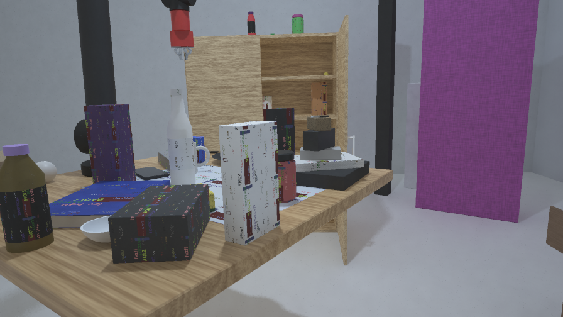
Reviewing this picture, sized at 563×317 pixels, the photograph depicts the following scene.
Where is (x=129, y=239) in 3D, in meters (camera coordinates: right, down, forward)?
(-0.195, 0.104, 0.458)

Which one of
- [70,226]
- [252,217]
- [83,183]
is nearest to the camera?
[252,217]

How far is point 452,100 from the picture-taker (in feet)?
7.590

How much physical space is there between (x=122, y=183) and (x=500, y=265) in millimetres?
1710

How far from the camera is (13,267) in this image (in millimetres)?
465

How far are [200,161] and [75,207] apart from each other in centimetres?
52.6

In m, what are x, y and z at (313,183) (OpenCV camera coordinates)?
(0.073, 0.058, 0.816)

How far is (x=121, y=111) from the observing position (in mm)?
839

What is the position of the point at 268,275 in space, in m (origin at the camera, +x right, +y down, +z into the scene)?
(-0.060, 0.541, 1.653)

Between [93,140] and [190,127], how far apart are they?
0.223 meters

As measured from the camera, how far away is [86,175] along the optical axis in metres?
0.993

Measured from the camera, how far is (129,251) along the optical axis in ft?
1.513

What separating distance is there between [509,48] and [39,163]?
2.386 m

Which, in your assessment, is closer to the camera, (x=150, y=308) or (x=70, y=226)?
(x=150, y=308)

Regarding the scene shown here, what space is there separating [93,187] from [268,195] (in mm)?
455

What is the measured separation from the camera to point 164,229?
0.458 meters

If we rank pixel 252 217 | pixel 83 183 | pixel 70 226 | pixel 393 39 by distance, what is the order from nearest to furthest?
pixel 252 217
pixel 70 226
pixel 83 183
pixel 393 39

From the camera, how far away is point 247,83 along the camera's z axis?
2001mm

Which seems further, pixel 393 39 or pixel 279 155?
pixel 393 39

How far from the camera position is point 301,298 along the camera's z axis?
145.7cm

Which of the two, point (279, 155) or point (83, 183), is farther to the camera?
point (83, 183)

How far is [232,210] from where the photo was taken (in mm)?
510

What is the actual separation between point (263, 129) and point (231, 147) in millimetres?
61
